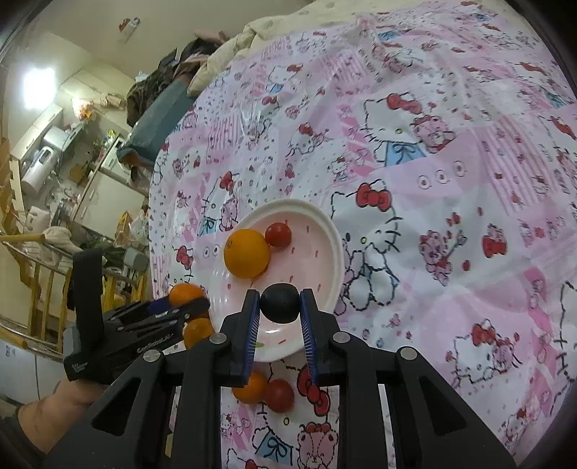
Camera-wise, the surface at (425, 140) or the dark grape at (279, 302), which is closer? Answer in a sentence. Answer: The dark grape at (279, 302) sits closer.
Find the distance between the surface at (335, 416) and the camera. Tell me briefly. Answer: 158 mm, roughly.
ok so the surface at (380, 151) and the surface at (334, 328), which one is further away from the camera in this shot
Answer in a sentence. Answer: It would be the surface at (380, 151).
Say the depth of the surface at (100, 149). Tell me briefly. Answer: Roughly 2012 mm.
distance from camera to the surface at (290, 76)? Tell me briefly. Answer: About 428 mm.
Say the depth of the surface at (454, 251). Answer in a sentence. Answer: The depth is 160 mm.
